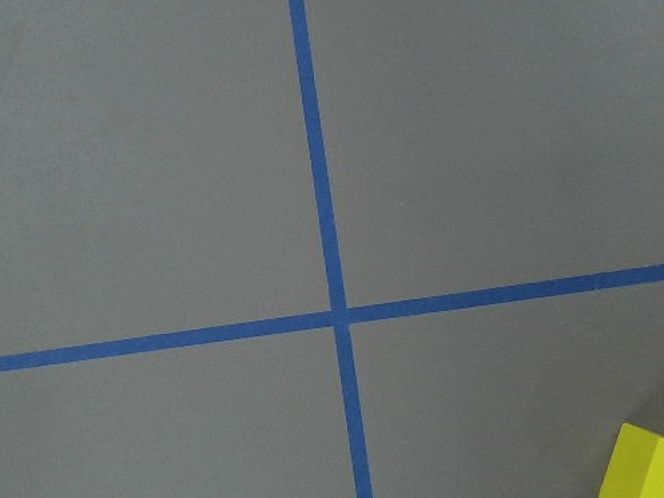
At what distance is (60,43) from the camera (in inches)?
16.85

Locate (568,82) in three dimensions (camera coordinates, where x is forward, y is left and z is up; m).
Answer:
(0.400, -0.150, 0.106)

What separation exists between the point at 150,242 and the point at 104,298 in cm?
4.8

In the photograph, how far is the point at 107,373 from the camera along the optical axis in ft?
1.32

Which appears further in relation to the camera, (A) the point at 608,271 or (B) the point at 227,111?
(B) the point at 227,111

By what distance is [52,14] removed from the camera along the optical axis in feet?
1.41

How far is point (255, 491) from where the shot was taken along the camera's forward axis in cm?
38.6

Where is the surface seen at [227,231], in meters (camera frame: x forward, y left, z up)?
(0.406, 0.068, 0.011)

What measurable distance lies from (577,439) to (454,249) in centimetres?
13.9

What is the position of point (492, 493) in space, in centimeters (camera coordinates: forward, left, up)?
(37.6, -9.9, -15.0)

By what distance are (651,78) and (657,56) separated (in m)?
0.01

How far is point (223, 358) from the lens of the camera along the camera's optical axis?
1.303ft

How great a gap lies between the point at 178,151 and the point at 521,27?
237mm

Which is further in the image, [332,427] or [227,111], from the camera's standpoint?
[227,111]

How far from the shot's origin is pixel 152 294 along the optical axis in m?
0.41

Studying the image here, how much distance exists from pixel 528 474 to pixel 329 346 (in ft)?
0.48

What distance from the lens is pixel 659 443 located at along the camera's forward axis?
1.064ft

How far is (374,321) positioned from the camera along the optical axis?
393 mm

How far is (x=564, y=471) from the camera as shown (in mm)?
375

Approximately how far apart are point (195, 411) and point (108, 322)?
0.271 ft

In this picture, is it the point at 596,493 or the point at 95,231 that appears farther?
the point at 95,231
